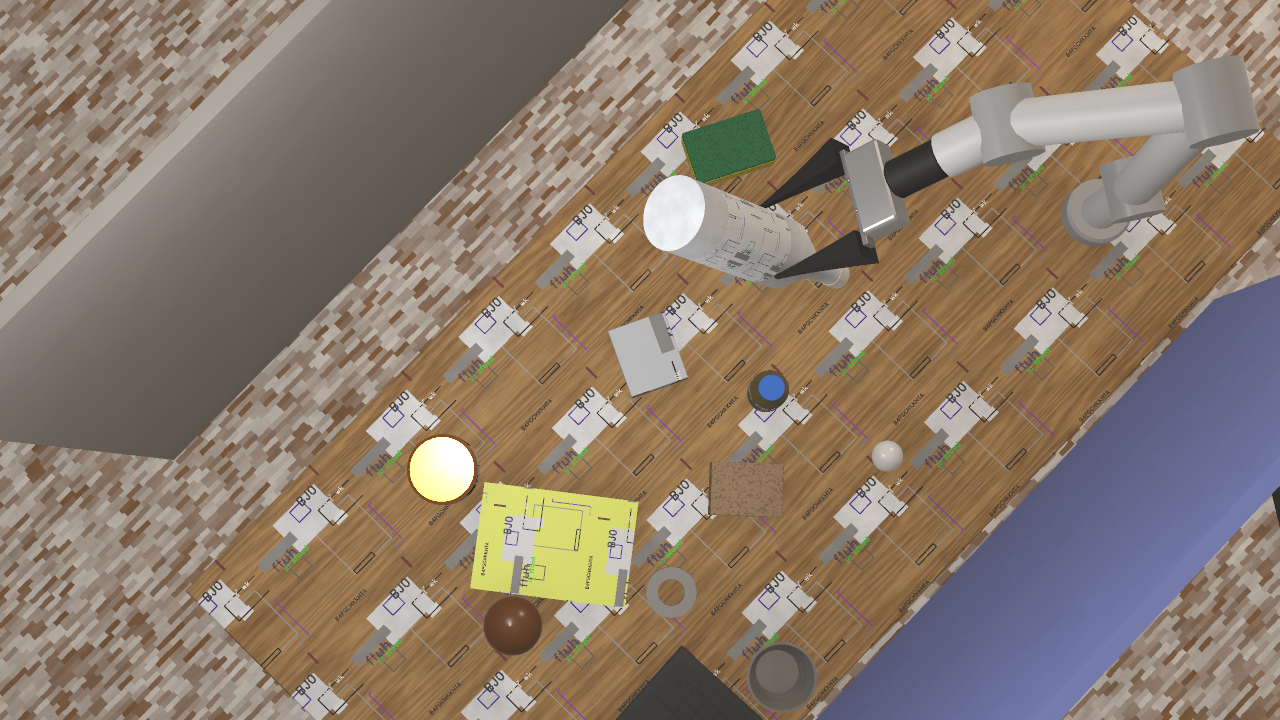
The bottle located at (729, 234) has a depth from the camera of 5.6 ft.
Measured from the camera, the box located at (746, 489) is 6.7 ft away.
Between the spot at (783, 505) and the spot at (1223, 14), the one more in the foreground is the spot at (783, 505).
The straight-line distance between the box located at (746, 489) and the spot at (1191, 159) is 2.1 ft.
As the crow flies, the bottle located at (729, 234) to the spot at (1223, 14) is 4.9 ft.
